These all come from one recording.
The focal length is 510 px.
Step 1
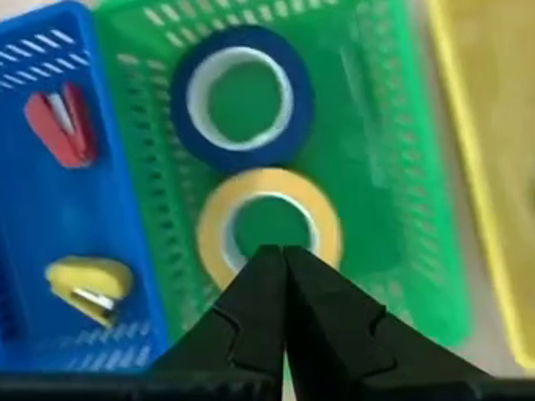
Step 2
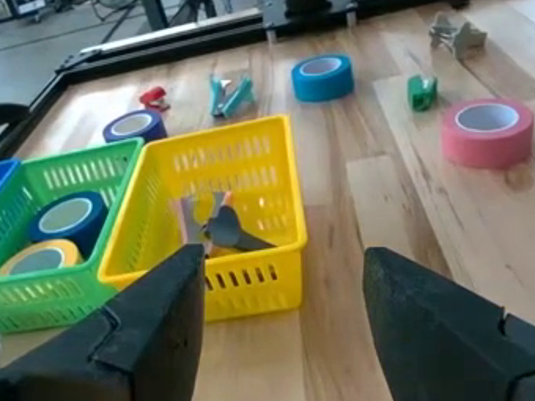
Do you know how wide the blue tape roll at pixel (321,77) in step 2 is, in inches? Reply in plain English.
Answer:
Measured across, the blue tape roll at pixel (321,77) in step 2 comes to 2.5 inches.
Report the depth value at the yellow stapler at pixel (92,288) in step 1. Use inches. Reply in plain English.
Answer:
The depth of the yellow stapler at pixel (92,288) in step 1 is 9.5 inches.
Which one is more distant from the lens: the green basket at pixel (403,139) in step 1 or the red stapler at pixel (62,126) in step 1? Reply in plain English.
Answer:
Measured from the camera, the farther of the green basket at pixel (403,139) in step 1 and the red stapler at pixel (62,126) in step 1 is the red stapler.
